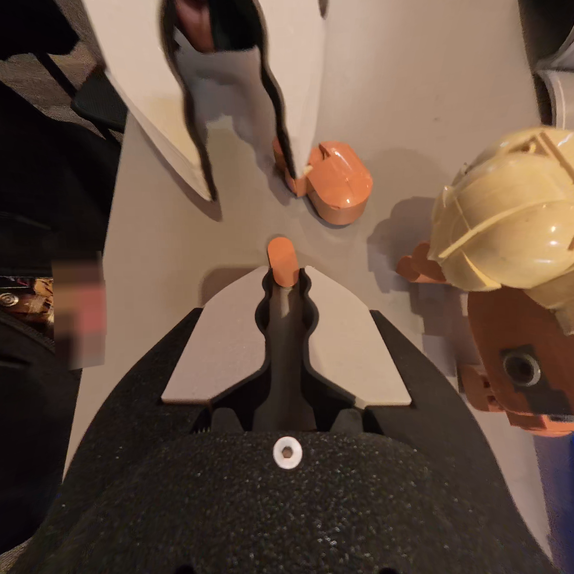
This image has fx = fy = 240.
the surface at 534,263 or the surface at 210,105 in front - The surface at 534,263
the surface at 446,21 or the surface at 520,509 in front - The surface at 520,509
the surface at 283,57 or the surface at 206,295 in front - The surface at 283,57
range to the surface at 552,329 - 3.3 inches
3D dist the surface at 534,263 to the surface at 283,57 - 4.5 inches
